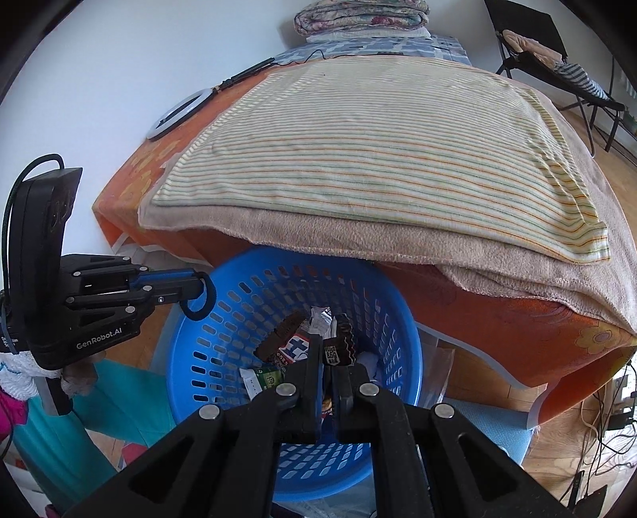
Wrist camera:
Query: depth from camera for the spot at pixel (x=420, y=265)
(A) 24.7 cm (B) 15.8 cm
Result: (B) 15.8 cm
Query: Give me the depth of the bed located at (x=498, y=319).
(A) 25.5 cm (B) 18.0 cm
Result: (B) 18.0 cm
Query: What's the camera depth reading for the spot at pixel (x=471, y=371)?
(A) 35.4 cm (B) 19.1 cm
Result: (A) 35.4 cm
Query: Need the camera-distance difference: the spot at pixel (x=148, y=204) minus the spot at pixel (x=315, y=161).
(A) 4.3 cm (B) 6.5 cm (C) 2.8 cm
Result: (B) 6.5 cm
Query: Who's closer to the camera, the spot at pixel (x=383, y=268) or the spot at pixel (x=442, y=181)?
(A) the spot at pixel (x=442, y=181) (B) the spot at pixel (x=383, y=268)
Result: (A) the spot at pixel (x=442, y=181)
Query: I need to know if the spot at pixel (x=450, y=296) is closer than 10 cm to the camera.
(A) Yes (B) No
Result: (B) No
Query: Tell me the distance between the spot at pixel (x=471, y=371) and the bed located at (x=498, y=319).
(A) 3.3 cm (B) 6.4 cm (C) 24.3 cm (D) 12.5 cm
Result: (C) 24.3 cm
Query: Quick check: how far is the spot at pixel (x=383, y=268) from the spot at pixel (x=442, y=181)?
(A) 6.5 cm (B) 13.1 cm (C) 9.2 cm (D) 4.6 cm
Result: (C) 9.2 cm
